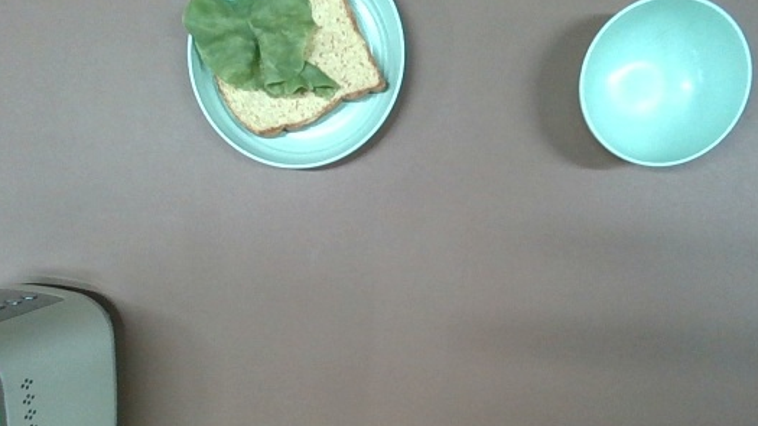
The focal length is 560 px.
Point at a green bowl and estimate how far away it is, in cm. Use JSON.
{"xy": [666, 68], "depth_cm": 48.6}
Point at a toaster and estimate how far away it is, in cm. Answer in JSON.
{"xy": [15, 360], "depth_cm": 44.1}
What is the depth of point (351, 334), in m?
0.569
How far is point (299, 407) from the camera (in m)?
0.589
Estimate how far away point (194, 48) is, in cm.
51.1
